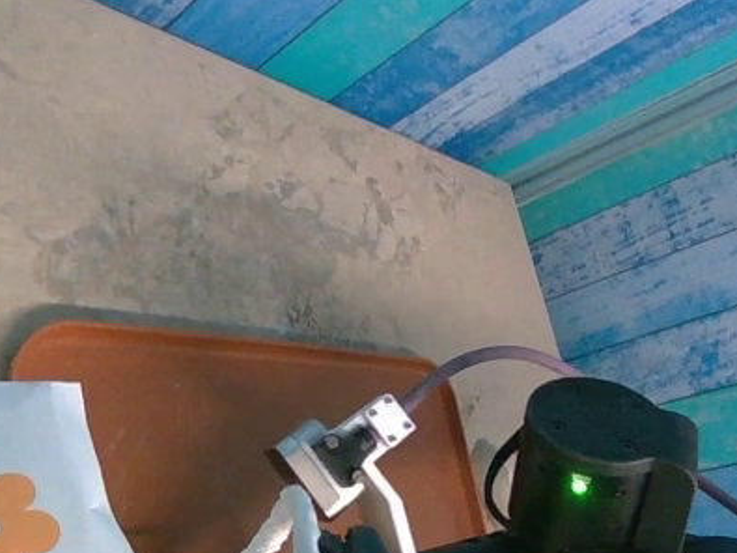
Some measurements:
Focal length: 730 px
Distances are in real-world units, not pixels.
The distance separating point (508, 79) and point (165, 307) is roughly 460 mm.
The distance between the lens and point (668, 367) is 843 mm.
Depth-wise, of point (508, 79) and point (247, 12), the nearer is point (247, 12).
